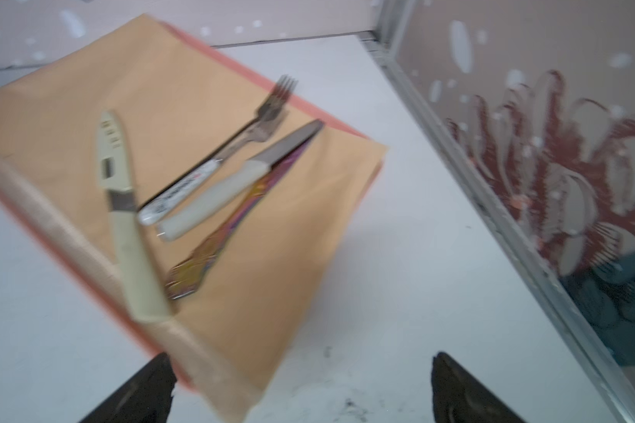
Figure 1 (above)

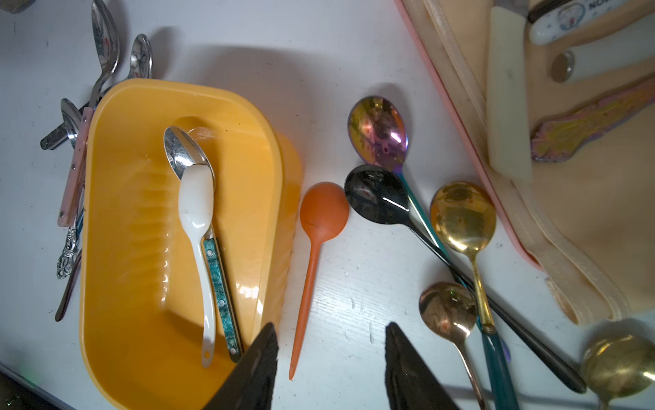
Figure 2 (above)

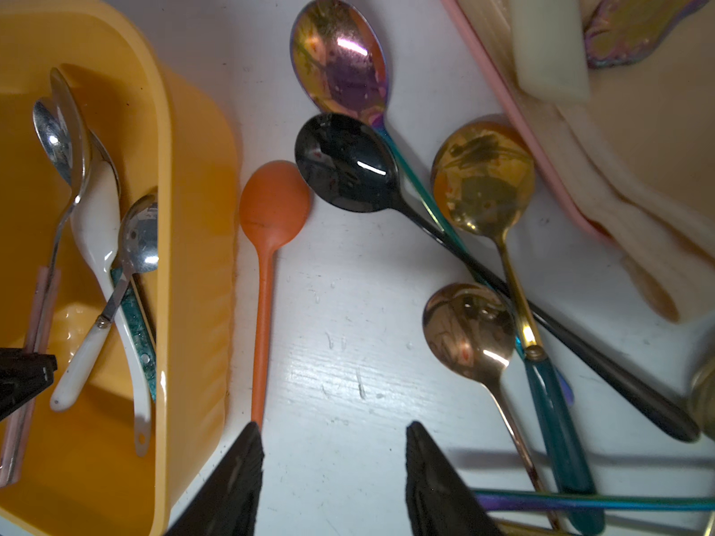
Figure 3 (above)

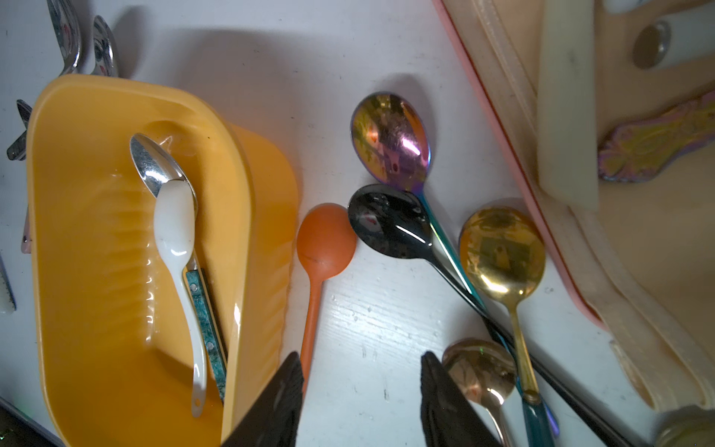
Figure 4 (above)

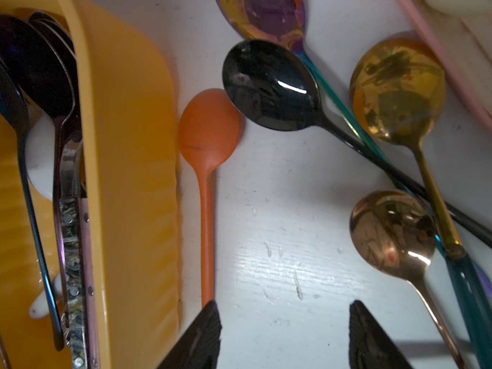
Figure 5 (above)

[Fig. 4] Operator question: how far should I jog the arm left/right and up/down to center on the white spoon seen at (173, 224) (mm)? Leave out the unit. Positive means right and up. [-134, +5]
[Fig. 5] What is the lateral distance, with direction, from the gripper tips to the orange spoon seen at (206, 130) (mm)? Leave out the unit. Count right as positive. -42
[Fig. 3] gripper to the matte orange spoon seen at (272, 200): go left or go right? left
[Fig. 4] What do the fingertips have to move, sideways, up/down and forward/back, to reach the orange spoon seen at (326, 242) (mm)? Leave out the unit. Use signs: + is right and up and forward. [-20, +7, +73]
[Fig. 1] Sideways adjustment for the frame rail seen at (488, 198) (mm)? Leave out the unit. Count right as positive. +228
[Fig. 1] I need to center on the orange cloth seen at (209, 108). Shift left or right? left
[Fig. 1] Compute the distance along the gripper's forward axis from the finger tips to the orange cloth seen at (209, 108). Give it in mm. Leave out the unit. 259
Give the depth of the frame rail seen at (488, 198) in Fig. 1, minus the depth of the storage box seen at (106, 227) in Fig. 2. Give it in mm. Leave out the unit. 118
